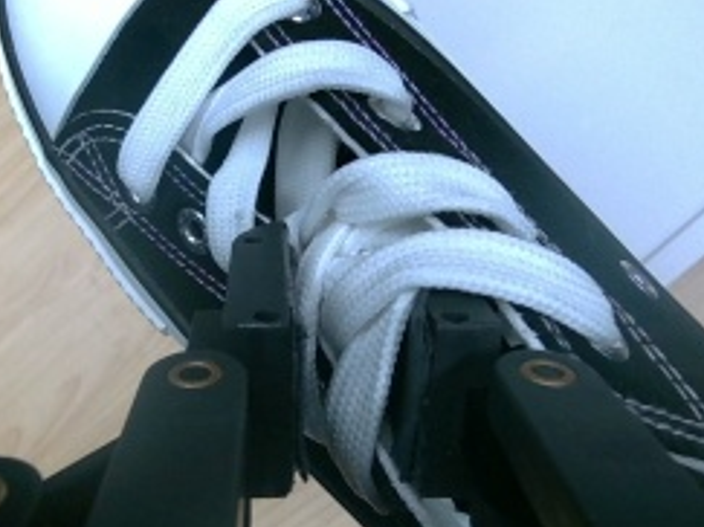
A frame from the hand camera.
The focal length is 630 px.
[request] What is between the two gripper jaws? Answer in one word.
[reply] Laces
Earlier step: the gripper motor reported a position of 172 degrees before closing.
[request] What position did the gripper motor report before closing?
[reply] 172 degrees
[request] Give me the range from the camera to the shoe @ (314, 235). Use centimeters. Number only.
[reply] 12.1
[request] Where along the depth axis is the spot at pixel (641, 346), counting from the camera (centimeters)? Number only.
[reply] 10.7
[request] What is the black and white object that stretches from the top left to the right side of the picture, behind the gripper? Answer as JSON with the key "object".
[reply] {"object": "shoe"}
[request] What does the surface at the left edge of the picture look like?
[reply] Light wood floor
